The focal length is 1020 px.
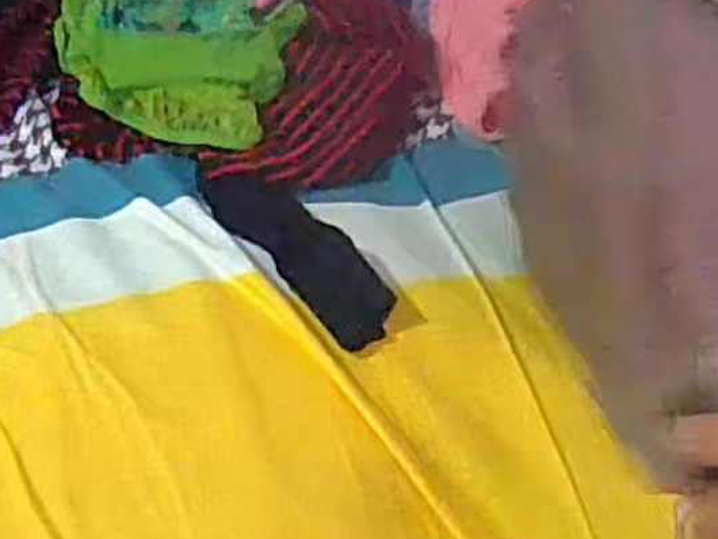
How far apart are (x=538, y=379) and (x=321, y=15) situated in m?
0.33

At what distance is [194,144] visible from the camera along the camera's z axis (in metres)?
0.68

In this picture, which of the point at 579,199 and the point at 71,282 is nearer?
the point at 579,199

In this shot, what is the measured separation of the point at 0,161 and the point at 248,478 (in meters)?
0.32

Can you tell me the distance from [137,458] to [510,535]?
0.687ft

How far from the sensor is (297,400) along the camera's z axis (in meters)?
0.59

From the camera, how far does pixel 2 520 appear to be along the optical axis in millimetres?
531

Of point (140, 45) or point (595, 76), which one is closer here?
point (595, 76)

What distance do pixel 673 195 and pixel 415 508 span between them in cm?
21.7

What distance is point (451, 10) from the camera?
2.747ft

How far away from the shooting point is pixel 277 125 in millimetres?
713

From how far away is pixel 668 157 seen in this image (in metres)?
0.56

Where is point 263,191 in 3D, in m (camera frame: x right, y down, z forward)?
(-0.065, -0.053, 0.684)

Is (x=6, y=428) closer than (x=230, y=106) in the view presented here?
Yes

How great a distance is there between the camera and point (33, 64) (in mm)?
766

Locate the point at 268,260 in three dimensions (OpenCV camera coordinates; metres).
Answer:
(-0.058, -0.006, 0.647)

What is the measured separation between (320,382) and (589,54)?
0.856 ft

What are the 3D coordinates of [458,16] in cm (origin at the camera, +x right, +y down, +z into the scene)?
(8.0, -20.6, 83.0)

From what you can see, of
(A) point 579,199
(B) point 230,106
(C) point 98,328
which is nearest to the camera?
(A) point 579,199

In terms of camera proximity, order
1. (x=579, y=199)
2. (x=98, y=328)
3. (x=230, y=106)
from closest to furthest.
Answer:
(x=579, y=199)
(x=98, y=328)
(x=230, y=106)

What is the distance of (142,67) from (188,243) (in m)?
0.14

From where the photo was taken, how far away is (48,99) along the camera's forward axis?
29.19 inches

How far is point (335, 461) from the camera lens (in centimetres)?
57.5
